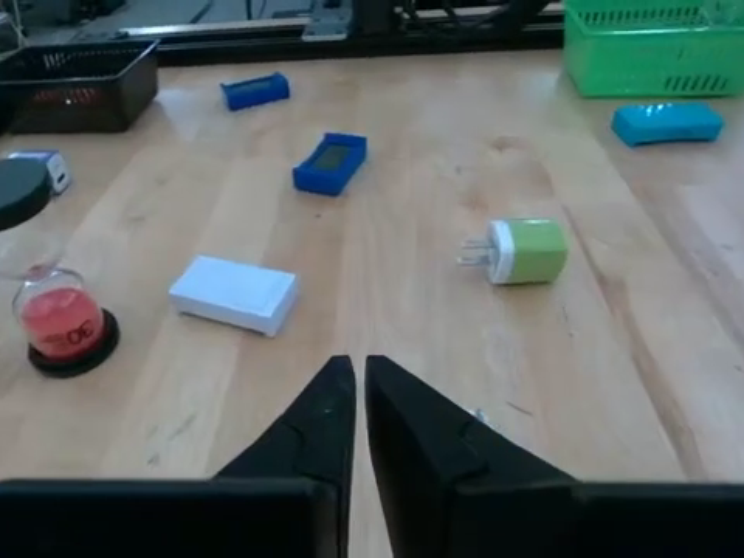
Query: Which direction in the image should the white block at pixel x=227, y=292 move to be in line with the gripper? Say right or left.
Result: right
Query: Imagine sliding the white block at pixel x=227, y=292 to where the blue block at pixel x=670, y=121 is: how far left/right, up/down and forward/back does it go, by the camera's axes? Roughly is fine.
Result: right 0.31m, up 0.12m, forward 0.10m
